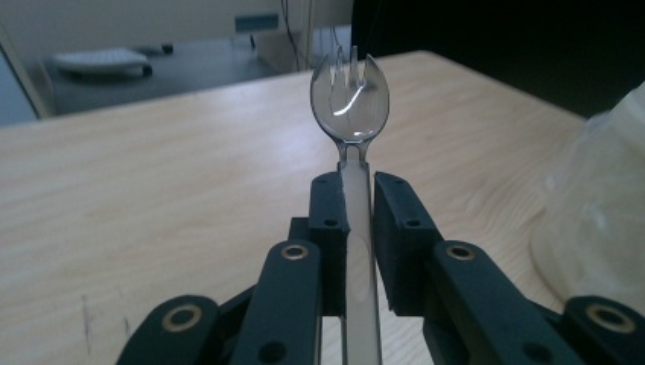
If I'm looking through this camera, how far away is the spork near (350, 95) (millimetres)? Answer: 121 mm.
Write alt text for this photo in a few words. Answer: Robot gripper holding a clear spork over a wooden table
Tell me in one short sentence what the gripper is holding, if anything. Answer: The gripper is holding a clear plastic spork.
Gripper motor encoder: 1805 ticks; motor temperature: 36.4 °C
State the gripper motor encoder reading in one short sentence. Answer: The gripper motor encoder reads 1805 ticks.
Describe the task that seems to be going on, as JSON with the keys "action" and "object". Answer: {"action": "holding a utensil above a table", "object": "spork"}
